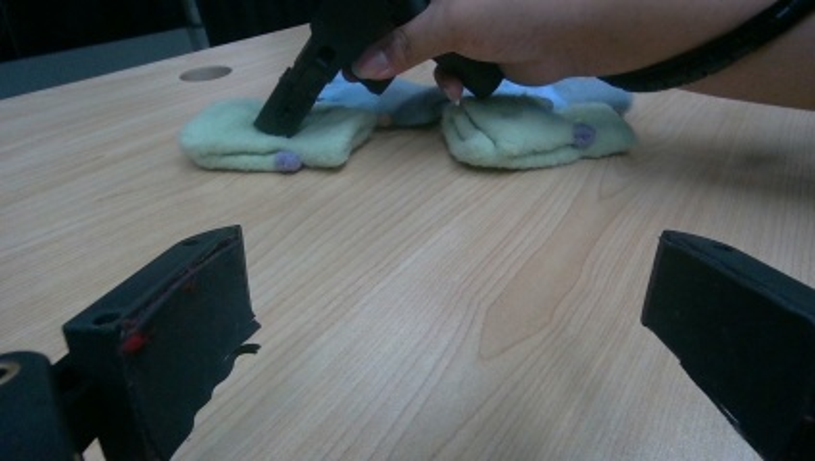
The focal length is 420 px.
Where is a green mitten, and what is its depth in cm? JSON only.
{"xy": [508, 133], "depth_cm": 24.3}
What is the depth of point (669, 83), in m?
0.217
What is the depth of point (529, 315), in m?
0.164
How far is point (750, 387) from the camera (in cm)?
6.9
